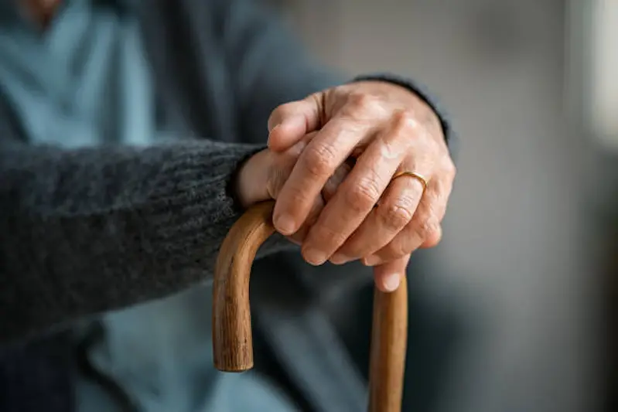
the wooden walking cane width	125 mm
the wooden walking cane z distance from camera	589 mm
